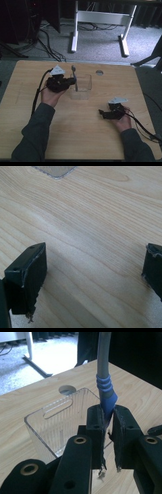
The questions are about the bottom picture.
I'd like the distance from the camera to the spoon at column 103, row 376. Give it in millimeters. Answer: It's 90 millimeters away.
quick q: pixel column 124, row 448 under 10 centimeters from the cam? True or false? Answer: True.
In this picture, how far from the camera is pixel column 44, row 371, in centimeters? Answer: The depth is 151.6 centimeters.
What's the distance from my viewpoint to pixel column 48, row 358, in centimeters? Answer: 177.5 centimeters or so.
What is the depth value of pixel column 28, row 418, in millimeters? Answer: The depth is 190 millimeters.
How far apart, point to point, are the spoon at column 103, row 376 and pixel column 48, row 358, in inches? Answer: Looks like 72.4 inches.
